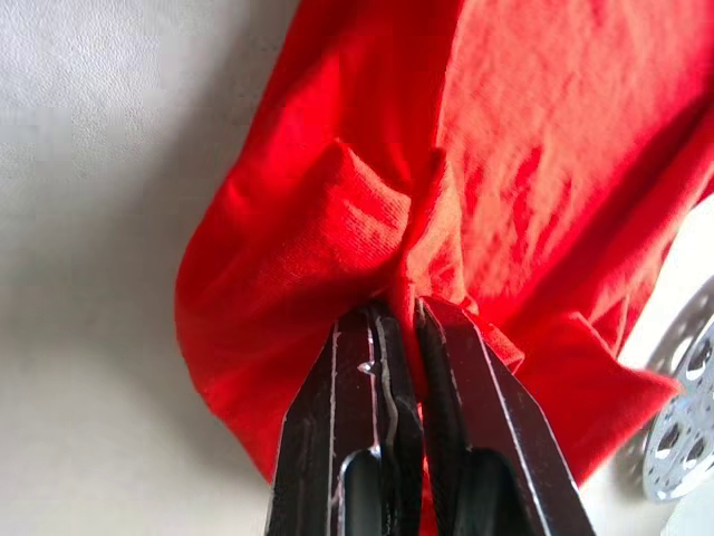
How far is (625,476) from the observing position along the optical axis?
305mm

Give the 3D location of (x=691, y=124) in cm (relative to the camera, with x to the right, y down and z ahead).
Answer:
(14.9, -6.3, 19.2)

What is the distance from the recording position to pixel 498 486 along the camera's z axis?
0.057 metres

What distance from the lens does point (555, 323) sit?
6.61 inches

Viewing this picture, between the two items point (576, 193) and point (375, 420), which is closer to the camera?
point (375, 420)

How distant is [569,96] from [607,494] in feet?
0.931

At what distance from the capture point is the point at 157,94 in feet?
0.316

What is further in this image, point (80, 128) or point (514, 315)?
point (514, 315)

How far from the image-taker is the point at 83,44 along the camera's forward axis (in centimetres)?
8.7

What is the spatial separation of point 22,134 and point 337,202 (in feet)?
0.218

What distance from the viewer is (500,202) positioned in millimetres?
151

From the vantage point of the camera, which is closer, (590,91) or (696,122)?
(590,91)

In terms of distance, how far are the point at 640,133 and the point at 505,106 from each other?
8.2 cm

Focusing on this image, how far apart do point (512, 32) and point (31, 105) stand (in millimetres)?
126

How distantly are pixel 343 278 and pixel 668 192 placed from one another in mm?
171

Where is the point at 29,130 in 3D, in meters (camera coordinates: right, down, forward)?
(-0.067, -0.028, 0.088)

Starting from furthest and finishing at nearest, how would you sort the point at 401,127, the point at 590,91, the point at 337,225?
the point at 590,91, the point at 401,127, the point at 337,225

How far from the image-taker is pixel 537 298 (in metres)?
0.173

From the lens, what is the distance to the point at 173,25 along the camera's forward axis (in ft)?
0.306

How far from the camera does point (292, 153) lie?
0.327ft

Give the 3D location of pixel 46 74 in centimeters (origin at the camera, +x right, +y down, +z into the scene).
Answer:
(-6.2, -3.8, 8.6)

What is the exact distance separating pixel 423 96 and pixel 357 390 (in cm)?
7.0

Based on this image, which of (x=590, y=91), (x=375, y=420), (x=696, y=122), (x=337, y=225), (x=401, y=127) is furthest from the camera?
(x=696, y=122)
